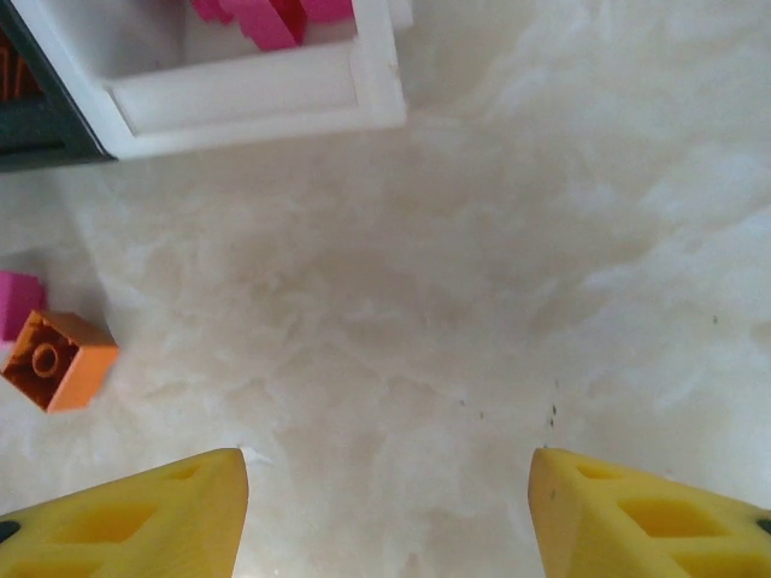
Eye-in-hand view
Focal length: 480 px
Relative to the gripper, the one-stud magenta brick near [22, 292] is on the left.
